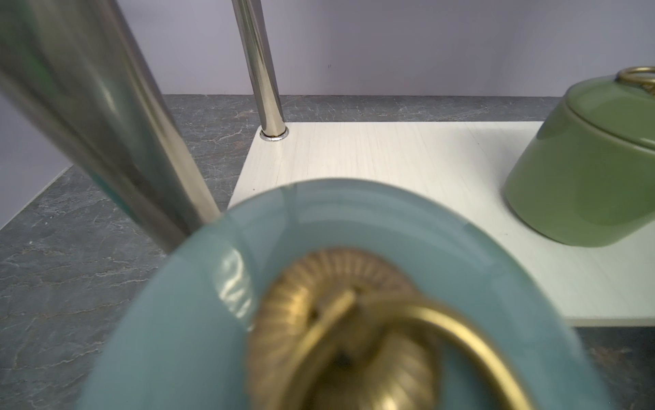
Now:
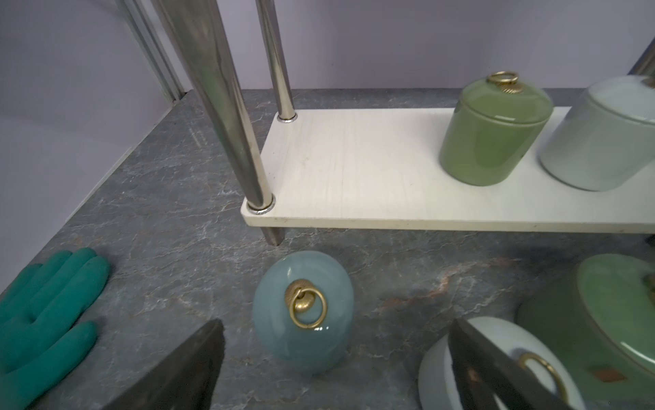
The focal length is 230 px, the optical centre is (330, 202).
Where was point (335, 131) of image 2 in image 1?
[344, 153]
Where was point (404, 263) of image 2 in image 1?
hidden
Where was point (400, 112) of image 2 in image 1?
[429, 127]
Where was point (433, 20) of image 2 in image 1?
[452, 14]
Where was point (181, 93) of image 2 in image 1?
hidden
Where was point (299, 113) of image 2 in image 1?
[291, 127]
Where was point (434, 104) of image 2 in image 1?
[453, 114]
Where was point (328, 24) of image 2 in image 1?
[325, 17]
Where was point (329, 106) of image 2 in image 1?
[327, 117]
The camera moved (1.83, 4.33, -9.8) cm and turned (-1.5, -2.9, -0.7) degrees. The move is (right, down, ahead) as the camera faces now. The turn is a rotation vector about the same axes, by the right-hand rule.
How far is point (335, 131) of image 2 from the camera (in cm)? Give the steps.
Same point in image 1: (344, 153)
Lens distortion: small
With the camera's turn undone = (344, 153) rotated by (1.5, 2.9, 0.7) degrees = (356, 147)
Disparity in x = 356 − 335 = 21 px
Pixels from centre = 356 − 330 = 26 px
Depth = (focal length × move right − pixels from centre × move ahead) ÷ disparity = (230 × 1.83 − 26 × (-9.8)) ÷ 21 = (420.9 − (-254.8)) ÷ 21 = 675.7 ÷ 21 = 32.2 cm
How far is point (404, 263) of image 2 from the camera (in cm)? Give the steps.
Same point in image 1: hidden, so can't triangulate
Depth by eye ≈ 26.6 cm
